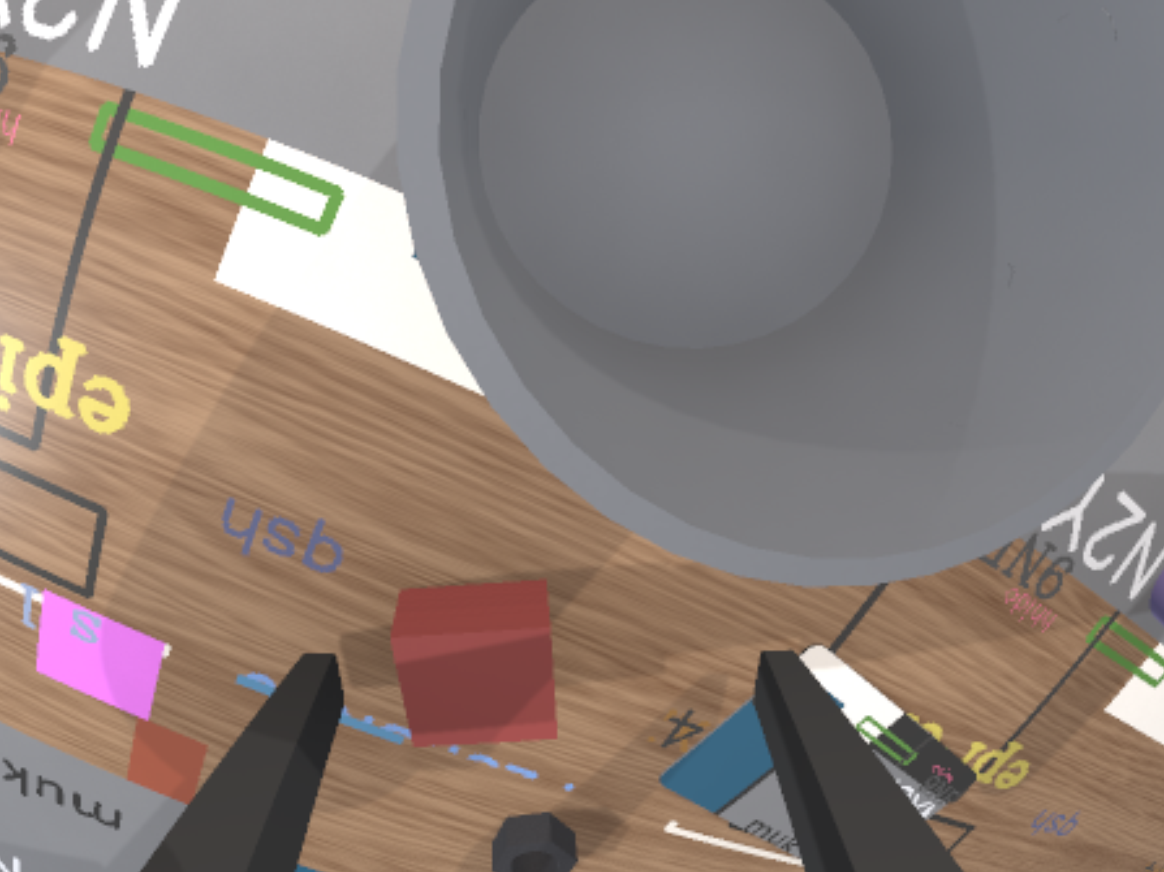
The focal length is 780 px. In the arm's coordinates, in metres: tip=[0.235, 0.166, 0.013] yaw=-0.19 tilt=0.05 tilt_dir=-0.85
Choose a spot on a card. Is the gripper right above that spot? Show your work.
Card: at (748, 782)
Going straight down, the gripper lands at: (547, 660)
Gap right in the image ~ 0.052 m
Gap up in the image ~ -0.042 m
Image right, in the arm's axes = (cos(yaw), sin(yaw)) = (cos(-0.19), sin(-0.19)) = (0.982, -0.189)
Image up, in the arm's axes = (-sin(yaw), cos(yaw)) = (0.189, 0.982)
Move = gap right * image right + gap up * image up = 0.052 * (0.982, -0.189) + (-0.042) * (0.189, 0.982) = (0.043, -0.051) m
New position = tip + move = (0.235, 0.166) + (0.043, -0.051) = (0.278, 0.115) m
Length of the move = sqrt(0.043**2 + (-0.051)**2) = 0.067 m
Lined up (within 0.02 m)? 0.067 >= 0.02, so no
